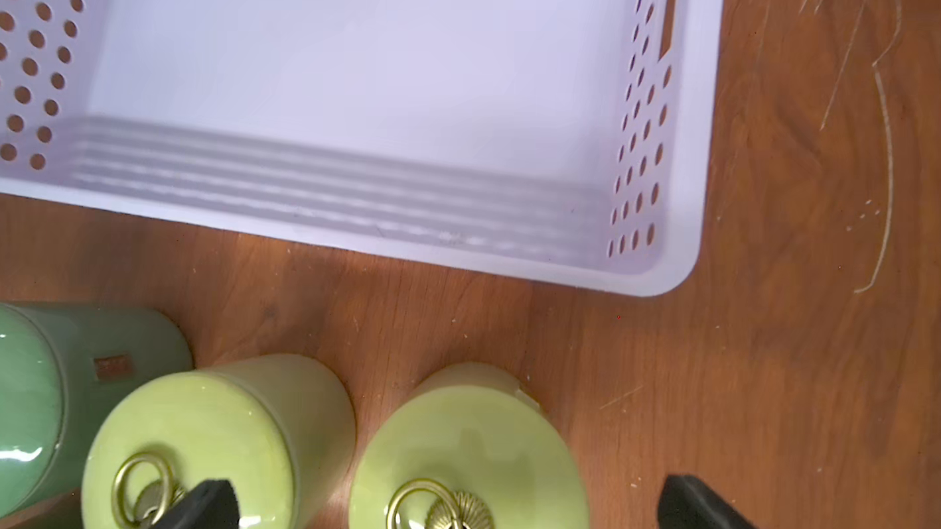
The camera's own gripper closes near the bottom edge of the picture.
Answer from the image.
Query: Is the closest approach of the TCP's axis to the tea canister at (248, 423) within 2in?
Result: no
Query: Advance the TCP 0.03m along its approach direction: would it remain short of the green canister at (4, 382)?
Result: yes
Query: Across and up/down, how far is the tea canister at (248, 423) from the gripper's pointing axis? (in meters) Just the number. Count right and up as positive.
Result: -0.071, -0.030
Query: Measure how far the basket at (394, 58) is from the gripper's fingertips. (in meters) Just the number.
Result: 0.225
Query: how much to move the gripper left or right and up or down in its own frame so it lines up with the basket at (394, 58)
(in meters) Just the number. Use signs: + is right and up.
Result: -0.035, 0.067
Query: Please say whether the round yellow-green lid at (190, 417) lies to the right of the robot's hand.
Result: no
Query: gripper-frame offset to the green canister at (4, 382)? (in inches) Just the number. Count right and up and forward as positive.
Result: -6.5, -1.0, 2.5
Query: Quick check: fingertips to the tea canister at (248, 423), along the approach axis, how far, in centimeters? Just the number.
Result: 5.0
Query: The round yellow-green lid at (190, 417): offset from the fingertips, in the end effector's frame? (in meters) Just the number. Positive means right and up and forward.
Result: -0.090, -0.027, 0.049
